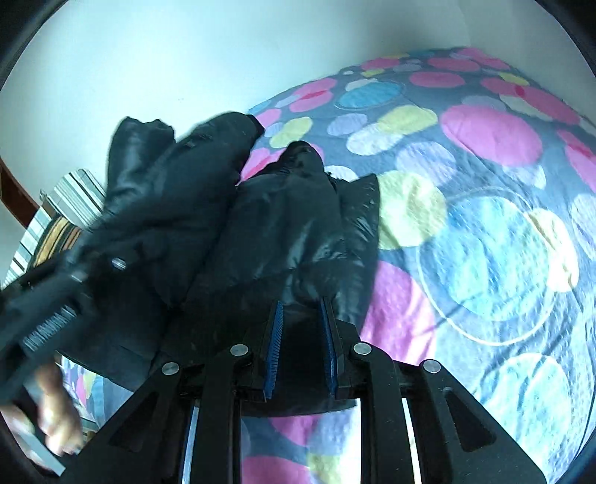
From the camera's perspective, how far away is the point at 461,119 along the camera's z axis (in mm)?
233

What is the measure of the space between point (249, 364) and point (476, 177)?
0.25m

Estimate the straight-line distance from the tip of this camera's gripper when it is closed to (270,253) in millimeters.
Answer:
39

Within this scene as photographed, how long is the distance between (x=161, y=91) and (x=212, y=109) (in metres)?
0.24

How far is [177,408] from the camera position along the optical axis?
49 millimetres

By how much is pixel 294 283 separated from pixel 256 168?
1.082 feet

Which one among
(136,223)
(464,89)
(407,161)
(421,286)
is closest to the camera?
(136,223)

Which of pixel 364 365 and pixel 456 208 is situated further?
pixel 456 208

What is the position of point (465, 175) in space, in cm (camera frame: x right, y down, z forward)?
(17.3, -7.8, 18.6)

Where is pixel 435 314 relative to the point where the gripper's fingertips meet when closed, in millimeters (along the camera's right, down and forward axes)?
(92, 8, 5)

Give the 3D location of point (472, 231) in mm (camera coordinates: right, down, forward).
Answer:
(143, -15, 152)

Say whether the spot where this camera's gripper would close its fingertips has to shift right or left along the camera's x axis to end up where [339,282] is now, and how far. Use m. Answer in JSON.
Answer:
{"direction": "right", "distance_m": 0.020}

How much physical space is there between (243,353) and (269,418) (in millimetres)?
114

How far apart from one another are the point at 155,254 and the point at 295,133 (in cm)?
38.6

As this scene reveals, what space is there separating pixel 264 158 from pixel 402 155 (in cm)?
25.7

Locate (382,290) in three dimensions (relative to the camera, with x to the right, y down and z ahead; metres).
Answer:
(0.062, 0.031, 0.164)

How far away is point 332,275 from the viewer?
0.423 ft

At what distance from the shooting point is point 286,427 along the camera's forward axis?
0.426ft

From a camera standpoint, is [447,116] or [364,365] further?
[447,116]

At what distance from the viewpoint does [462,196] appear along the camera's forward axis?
0.17m

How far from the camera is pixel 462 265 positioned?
142 mm

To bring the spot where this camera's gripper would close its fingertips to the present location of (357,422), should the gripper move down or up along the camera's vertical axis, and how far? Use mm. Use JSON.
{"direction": "down", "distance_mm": 77}

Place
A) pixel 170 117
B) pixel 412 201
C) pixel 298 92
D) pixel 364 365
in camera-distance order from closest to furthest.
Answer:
pixel 364 365
pixel 412 201
pixel 298 92
pixel 170 117

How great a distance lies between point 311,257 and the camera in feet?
0.43

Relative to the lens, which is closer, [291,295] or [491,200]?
[291,295]

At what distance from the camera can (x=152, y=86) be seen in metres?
0.56

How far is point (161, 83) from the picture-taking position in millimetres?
562
